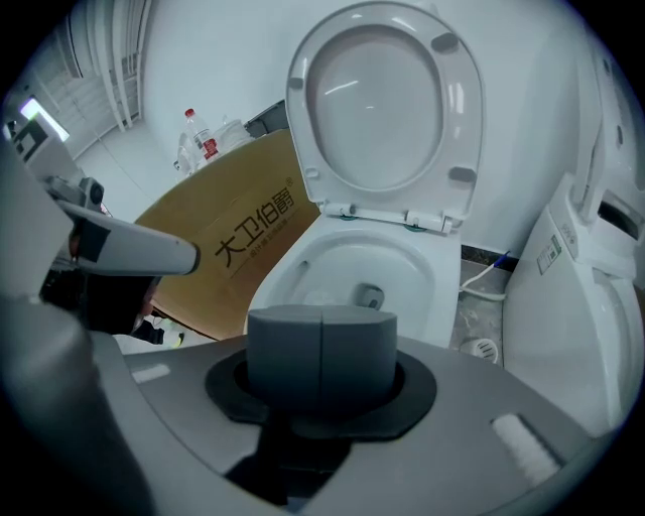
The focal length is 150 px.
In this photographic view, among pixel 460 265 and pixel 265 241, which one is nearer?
pixel 460 265

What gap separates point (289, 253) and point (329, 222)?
0.436ft

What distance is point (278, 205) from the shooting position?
0.515 metres

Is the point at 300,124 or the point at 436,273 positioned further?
the point at 300,124

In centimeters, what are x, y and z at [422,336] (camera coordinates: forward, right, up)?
(16.7, 13.3, -10.9)

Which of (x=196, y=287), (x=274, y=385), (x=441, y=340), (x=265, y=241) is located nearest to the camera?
(x=274, y=385)

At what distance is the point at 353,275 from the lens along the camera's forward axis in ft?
1.415

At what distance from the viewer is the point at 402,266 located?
327 millimetres

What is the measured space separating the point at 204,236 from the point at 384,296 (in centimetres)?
51.8

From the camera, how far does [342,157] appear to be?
28.1 centimetres

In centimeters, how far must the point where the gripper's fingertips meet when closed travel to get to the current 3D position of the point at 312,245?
27.6

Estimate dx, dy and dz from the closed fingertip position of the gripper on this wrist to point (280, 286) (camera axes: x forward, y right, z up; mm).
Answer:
(209, -85, -17)

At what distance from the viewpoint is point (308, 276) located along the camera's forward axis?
1.282 ft

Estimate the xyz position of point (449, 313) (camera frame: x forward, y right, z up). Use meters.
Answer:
(0.171, 0.180, -0.085)

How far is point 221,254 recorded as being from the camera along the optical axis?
38.9 centimetres

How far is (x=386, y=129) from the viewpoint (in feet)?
0.668

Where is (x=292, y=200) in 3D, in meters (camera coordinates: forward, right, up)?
(0.558, -0.117, 0.208)

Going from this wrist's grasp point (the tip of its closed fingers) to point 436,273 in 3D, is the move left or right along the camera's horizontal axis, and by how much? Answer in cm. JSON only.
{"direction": "right", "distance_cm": 19.7}

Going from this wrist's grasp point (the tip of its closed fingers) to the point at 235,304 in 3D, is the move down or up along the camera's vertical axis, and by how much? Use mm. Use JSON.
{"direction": "down", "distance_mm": 115}

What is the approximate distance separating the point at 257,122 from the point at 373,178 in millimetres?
505

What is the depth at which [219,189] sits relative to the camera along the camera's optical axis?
13.56 inches

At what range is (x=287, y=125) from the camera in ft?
1.411

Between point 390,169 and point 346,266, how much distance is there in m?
0.268

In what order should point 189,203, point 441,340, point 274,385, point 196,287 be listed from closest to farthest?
1. point 274,385
2. point 441,340
3. point 189,203
4. point 196,287

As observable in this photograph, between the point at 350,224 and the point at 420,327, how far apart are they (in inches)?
10.56

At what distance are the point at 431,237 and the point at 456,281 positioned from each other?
0.343 feet

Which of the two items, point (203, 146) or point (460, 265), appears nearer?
point (460, 265)
